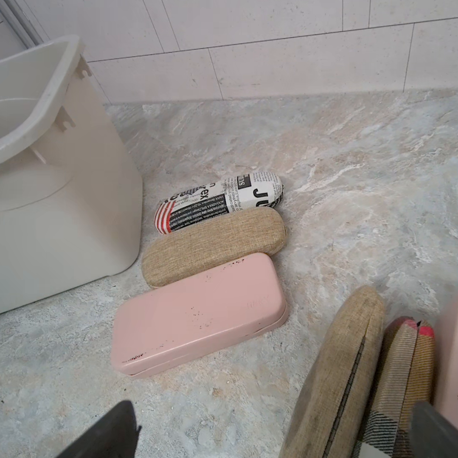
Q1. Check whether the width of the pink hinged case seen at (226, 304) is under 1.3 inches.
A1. No

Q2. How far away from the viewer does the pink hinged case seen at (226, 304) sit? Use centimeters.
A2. 26.2

